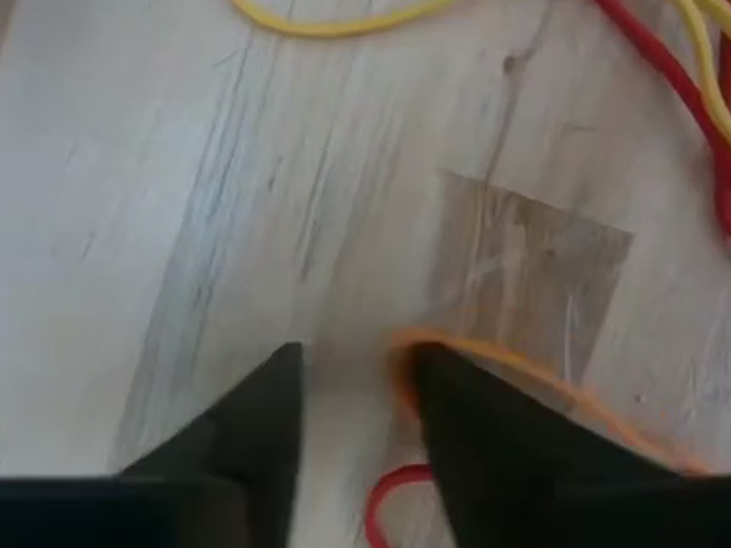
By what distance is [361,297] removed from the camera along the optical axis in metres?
0.101

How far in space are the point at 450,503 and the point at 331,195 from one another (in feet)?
0.182

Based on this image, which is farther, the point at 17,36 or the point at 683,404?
the point at 683,404

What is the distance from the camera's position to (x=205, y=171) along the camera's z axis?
0.094 meters

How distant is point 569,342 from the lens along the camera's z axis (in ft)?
0.349

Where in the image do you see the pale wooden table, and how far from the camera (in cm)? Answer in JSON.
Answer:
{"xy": [111, 215], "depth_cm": 9.3}

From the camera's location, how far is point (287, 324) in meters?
0.099

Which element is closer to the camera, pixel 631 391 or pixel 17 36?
pixel 17 36

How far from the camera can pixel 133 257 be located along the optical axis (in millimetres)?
94

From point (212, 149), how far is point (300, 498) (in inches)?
2.66

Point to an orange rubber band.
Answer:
(564, 403)

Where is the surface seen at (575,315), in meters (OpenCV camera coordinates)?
(0.039, 0.008, 0.106)

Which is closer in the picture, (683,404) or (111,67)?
(111,67)

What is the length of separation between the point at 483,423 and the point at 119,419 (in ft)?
0.215

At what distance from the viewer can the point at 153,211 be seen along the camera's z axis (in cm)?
9.4

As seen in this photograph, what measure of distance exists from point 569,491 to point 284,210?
6.3cm

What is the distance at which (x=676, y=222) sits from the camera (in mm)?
106

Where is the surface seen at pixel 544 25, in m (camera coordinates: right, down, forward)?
(0.031, -0.044, 0.099)

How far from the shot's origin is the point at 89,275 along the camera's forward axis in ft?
0.306
